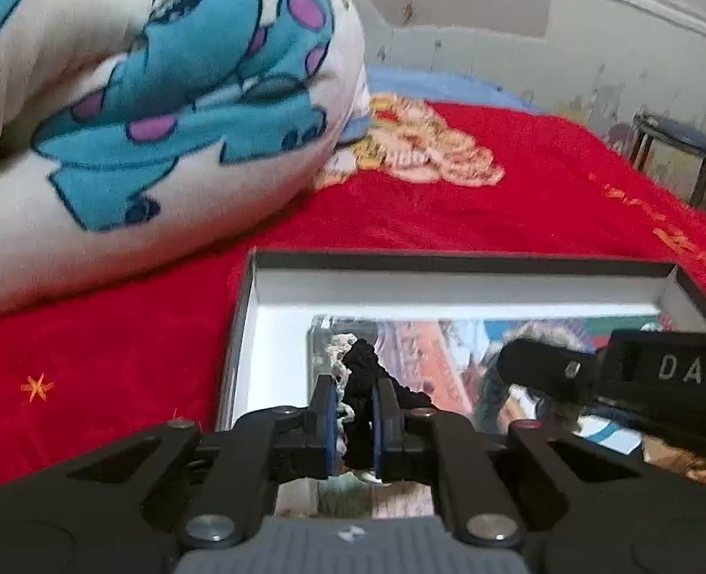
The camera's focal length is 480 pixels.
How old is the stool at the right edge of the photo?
I can't tell the stool's age from this photo.
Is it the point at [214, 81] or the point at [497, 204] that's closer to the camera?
the point at [214, 81]
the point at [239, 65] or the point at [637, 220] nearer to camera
the point at [239, 65]
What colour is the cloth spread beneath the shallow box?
Mostly red
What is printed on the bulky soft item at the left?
It has a blue cartoon creature with purple spots printed on a pale background.
